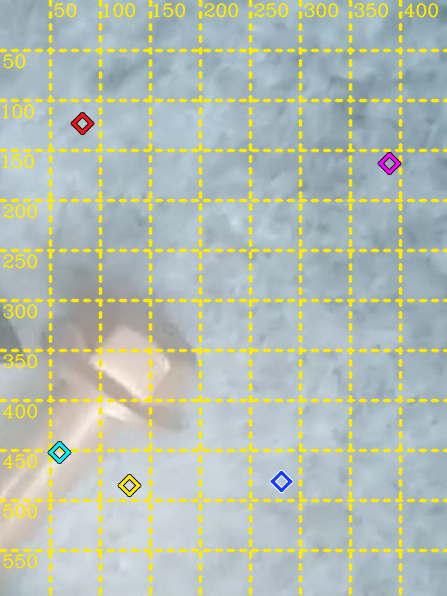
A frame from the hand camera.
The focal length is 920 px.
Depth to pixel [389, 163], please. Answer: 4.3 inches.
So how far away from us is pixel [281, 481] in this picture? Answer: 4.3 inches.
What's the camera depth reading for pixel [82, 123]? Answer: 4.5 inches.
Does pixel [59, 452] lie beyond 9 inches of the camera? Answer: Nope.
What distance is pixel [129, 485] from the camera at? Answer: 4.4 inches.
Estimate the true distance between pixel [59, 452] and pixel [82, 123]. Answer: 1.6 inches.
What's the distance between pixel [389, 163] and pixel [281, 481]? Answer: 1.5 inches.
